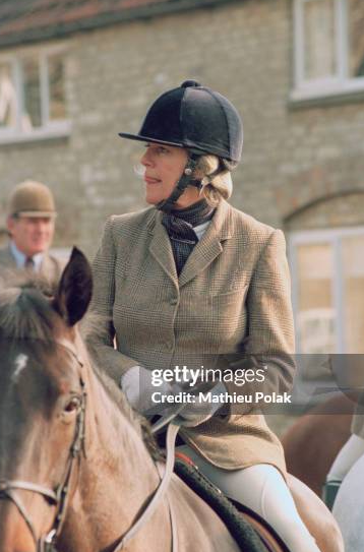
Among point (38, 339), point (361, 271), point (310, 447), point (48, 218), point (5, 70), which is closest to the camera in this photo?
point (38, 339)

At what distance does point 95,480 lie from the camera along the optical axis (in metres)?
5.76

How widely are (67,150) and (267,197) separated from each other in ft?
17.2

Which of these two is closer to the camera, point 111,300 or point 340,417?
point 111,300

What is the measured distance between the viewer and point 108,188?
33.9m

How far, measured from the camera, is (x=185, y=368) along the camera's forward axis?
7282 mm

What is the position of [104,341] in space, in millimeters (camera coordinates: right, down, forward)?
(-253, 212, 7304)

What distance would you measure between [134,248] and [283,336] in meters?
0.68

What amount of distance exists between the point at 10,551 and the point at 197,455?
8.20 feet

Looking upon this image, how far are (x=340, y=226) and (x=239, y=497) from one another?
895 inches

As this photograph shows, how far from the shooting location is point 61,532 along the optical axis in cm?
566

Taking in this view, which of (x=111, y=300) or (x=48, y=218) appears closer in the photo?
(x=111, y=300)

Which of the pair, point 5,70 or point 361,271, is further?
point 5,70

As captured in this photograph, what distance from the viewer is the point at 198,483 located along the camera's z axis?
7.02 meters

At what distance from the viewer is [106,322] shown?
7419 mm

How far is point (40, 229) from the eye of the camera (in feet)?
56.1

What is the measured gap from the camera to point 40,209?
1727 cm

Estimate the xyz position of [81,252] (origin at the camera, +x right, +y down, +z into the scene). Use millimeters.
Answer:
(-244, -57, 5479)

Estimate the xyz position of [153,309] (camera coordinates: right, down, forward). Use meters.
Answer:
(-0.09, 0.11, 7.35)

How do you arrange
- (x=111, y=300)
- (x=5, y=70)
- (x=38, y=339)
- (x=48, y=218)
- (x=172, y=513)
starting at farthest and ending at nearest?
1. (x=5, y=70)
2. (x=48, y=218)
3. (x=111, y=300)
4. (x=172, y=513)
5. (x=38, y=339)

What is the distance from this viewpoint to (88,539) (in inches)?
227

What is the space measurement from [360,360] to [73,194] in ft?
78.8

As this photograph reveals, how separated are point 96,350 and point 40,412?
195cm
